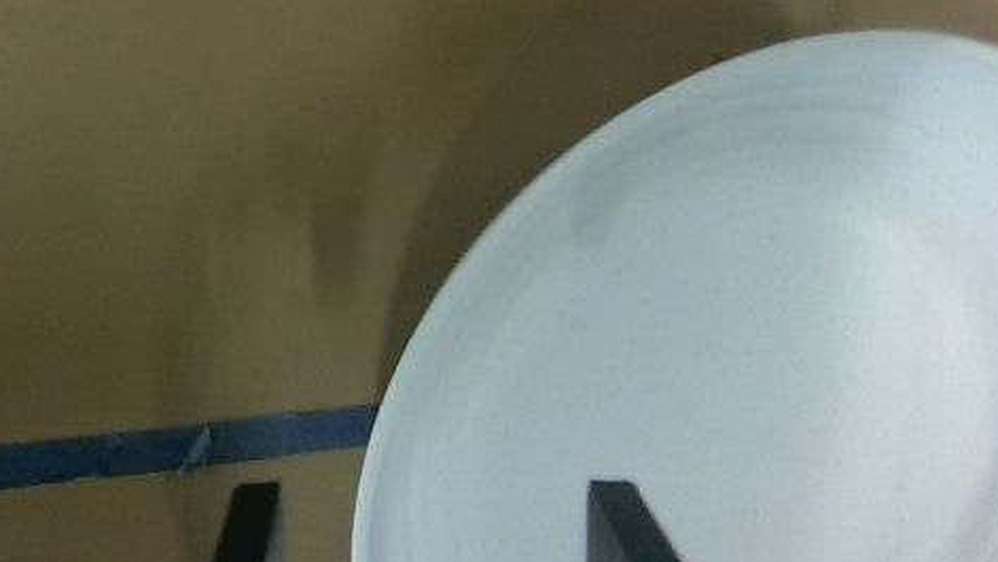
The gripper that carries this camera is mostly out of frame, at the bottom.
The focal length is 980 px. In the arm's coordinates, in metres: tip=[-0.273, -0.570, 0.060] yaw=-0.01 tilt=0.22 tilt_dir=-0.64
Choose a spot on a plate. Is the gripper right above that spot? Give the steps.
Plate: pixel (753, 304)
Spot straight below the gripper: (379, 420)
Gap right in the image: about 0.097 m
Gap up in the image: about 0.009 m
Image right, in the arm's axes = (cos(yaw), sin(yaw)) = (cos(-0.01), sin(-0.01)) = (1.000, -0.010)
Image up, in the arm's axes = (-sin(yaw), cos(yaw)) = (0.010, 1.000)
Move = gap right * image right + gap up * image up = 0.097 * (1.000, -0.010) + 0.009 * (0.010, 1.000) = (0.097, 0.008) m
Goal = tip + move = (-0.273, -0.570) + (0.097, 0.008) = (-0.176, -0.562) m
Length of the move = sqrt(0.097^2 + 0.008^2) = 0.097 m
Lined up (within 0.02 m)? 0.097 >= 0.02, so no
